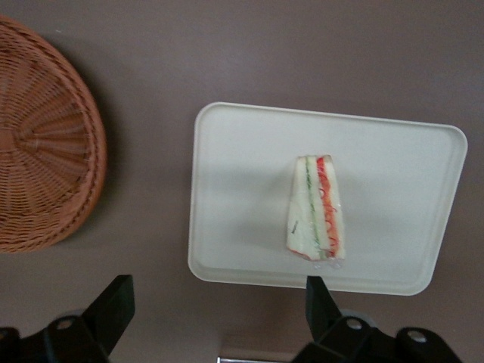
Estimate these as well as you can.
Lining up with the basket at pixel (45, 151) — what's the left/right and up/down move for the gripper? Answer in m. Answer: 0.255 left / 0.059 up
In a straight line, how far is the tray at pixel (242, 197) from the fingertips? Answer in m. Digits only. Answer: 0.267
Euclidean distance, fingertips → the sandwich at pixel (317, 207)? Answer in m. Digits only. Answer: 0.239
how much further does the gripper need to advance to be level with the basket at pixel (45, 151)
Answer in m. Digits only. Answer: 0.246
